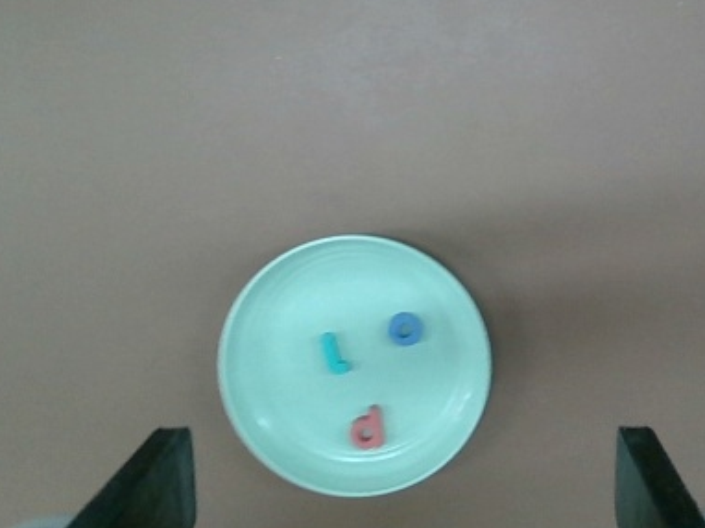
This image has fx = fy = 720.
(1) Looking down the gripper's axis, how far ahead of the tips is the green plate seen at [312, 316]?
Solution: Still 36.8 cm.
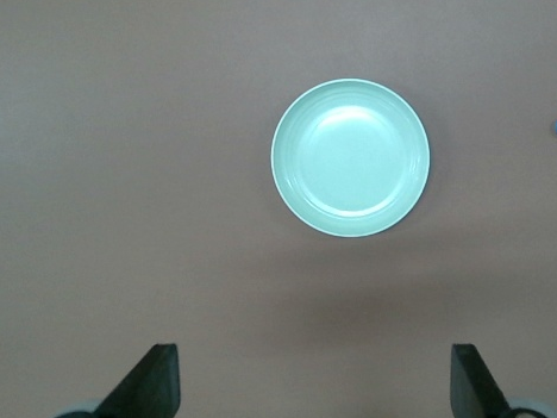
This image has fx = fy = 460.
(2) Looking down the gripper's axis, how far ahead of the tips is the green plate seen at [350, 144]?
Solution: Still 43.3 cm.
